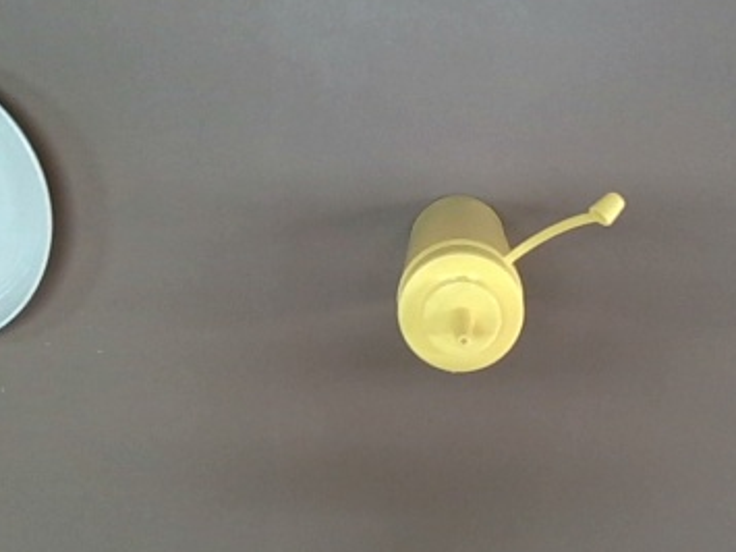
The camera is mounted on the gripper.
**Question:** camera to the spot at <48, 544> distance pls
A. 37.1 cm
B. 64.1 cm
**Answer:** B

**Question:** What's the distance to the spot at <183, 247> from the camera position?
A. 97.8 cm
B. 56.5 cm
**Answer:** B

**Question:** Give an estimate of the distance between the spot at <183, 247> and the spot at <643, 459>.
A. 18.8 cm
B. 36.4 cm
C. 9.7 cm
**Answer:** B

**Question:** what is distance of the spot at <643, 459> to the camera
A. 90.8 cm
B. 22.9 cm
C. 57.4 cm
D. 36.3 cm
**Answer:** C

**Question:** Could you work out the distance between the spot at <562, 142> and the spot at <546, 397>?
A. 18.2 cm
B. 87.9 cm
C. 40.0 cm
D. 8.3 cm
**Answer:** A

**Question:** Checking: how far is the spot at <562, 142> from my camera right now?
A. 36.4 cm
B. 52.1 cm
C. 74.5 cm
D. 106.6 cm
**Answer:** B

